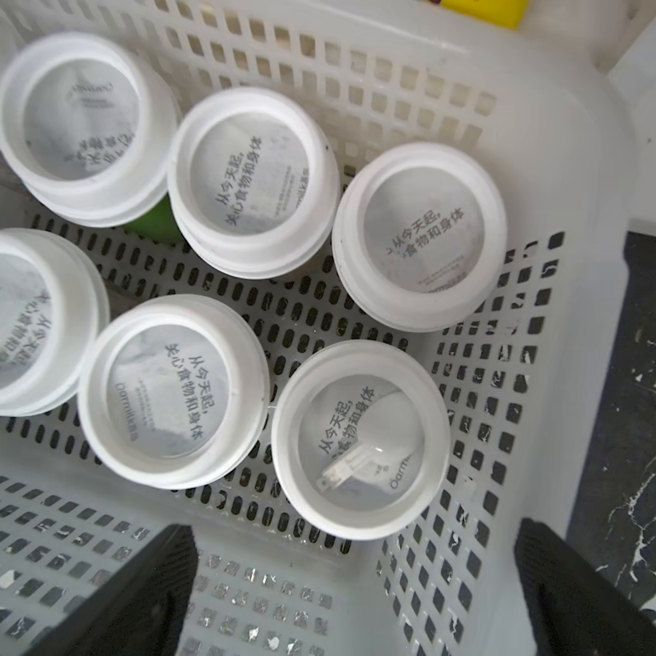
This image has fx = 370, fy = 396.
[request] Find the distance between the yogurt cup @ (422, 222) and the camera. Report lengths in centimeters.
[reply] Around 15.2 centimetres
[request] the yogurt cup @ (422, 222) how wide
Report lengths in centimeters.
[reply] Around 6.9 centimetres
